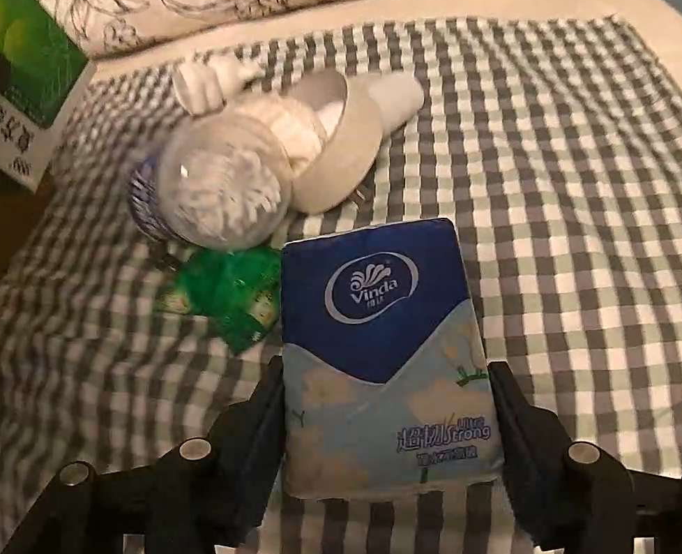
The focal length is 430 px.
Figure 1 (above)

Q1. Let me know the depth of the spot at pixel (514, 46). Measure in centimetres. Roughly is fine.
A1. 30 centimetres

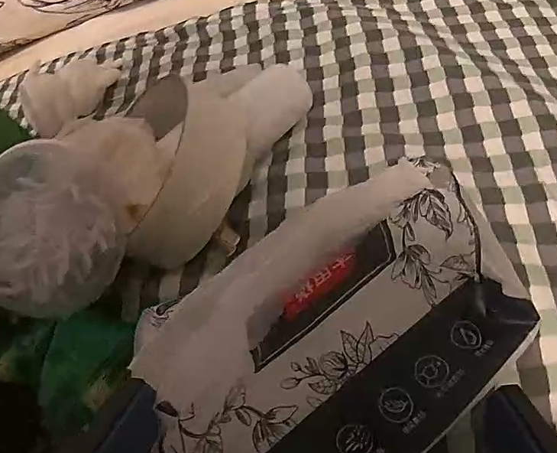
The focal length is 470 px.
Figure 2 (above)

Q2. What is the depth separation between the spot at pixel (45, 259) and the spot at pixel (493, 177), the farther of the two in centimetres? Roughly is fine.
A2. 4 centimetres

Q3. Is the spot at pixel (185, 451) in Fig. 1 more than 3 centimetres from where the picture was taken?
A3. yep

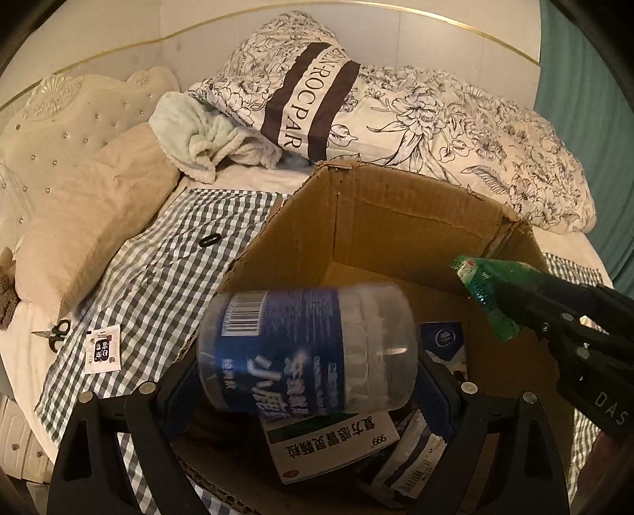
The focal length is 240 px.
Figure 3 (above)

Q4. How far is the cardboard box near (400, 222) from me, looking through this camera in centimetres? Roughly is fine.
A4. 25 centimetres

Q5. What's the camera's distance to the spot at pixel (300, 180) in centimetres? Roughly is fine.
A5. 51 centimetres

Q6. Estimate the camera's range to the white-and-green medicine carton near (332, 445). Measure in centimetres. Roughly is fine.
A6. 12 centimetres

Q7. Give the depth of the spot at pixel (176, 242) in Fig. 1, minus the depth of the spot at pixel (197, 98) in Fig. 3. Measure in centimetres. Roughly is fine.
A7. -20 centimetres

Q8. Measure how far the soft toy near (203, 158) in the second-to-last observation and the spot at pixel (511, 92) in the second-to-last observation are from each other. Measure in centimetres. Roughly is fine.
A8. 16 centimetres

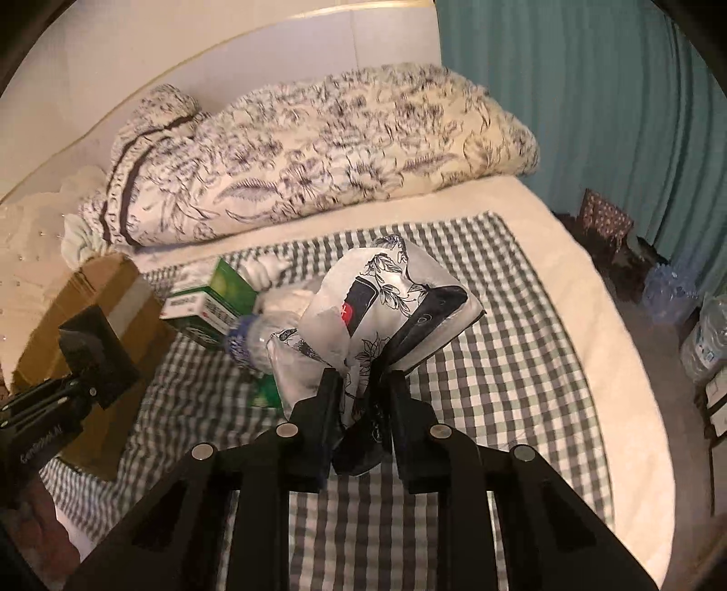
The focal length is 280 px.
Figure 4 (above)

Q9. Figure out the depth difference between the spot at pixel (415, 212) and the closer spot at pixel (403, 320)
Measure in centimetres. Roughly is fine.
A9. 35 centimetres

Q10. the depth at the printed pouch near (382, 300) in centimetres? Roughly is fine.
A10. 13 centimetres

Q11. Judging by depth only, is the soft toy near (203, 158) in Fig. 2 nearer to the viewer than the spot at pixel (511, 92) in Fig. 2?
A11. yep

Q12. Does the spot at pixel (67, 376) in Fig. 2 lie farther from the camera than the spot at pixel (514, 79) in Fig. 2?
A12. nope

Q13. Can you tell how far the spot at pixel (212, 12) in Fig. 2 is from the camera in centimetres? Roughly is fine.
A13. 36 centimetres

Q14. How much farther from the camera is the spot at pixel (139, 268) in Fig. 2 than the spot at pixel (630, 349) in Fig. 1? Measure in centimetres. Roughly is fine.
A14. 5 centimetres

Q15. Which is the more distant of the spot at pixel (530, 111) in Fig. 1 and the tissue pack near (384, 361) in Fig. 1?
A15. the spot at pixel (530, 111) in Fig. 1

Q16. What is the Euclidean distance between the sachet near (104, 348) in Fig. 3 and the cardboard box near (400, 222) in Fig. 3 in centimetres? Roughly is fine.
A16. 39 centimetres

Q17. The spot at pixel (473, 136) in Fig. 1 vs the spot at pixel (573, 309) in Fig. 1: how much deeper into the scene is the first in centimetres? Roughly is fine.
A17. 7 centimetres

